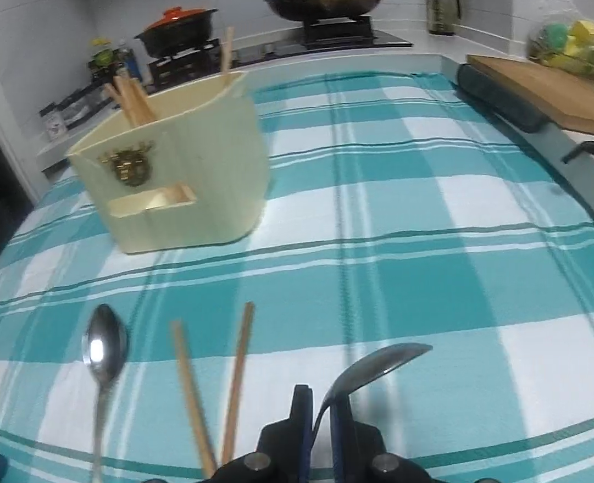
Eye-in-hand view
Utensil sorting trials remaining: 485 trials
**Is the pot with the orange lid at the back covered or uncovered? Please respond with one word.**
Covered

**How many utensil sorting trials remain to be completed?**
485 trials

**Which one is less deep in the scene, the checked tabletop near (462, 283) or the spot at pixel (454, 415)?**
spot at pixel (454, 415)

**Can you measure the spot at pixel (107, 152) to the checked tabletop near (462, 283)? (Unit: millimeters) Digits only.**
288

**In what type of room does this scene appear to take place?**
A kitchen

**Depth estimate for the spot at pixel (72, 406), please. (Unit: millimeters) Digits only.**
194

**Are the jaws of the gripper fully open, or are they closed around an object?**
Closed around a spoon

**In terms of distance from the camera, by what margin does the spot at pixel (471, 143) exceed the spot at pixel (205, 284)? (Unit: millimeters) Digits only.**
106

